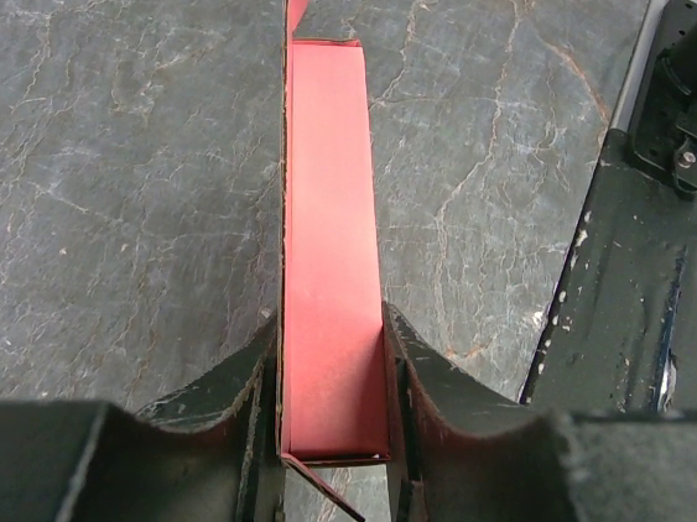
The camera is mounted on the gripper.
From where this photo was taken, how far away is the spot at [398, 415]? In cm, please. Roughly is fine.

9

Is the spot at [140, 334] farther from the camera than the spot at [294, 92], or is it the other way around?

spot at [140, 334]

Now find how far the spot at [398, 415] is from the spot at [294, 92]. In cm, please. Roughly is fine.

10

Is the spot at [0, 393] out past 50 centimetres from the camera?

No.

